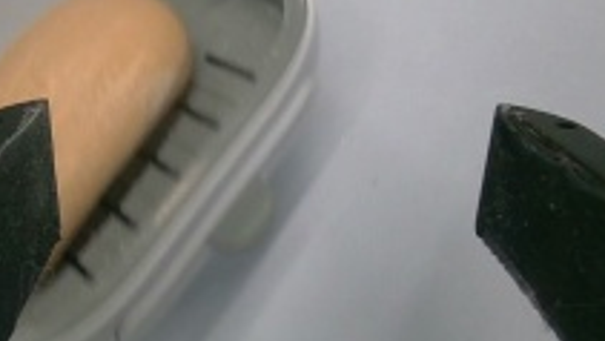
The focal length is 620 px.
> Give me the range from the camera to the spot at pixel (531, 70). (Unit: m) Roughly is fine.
0.22 m
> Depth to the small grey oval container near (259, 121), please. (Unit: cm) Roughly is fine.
17 cm
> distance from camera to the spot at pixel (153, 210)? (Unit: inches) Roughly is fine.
6 in
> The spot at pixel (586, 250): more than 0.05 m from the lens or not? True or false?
True
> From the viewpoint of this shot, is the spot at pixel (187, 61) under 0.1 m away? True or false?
False
